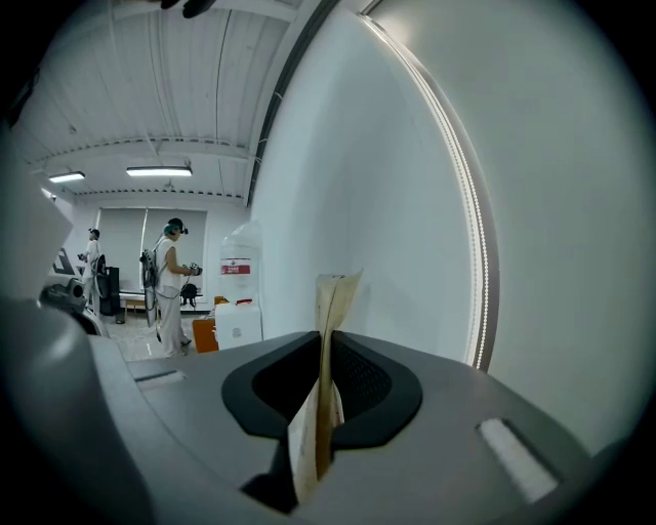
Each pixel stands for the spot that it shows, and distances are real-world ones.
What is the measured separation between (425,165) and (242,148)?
9.095 feet

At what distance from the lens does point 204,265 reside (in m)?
3.055

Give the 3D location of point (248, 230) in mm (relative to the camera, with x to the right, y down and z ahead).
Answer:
(-542, -178, 966)

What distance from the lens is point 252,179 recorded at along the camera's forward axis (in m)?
2.592

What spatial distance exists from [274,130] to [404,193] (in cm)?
162.4

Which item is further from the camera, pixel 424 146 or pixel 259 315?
pixel 259 315

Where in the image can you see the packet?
(330,308)

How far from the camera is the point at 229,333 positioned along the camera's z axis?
0.784m

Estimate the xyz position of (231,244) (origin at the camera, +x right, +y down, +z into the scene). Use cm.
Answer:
(-63.1, -7.8, 90.0)

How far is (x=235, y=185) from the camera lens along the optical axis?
2.945 m

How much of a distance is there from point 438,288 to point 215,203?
4504mm

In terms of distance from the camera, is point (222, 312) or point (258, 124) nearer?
point (222, 312)

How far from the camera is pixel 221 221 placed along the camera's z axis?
3.326 metres

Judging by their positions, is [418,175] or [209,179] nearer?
[418,175]

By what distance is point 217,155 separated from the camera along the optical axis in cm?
173.8

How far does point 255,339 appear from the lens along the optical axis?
85.8 centimetres

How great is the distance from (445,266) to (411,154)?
0.112m

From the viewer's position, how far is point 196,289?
2.892 metres
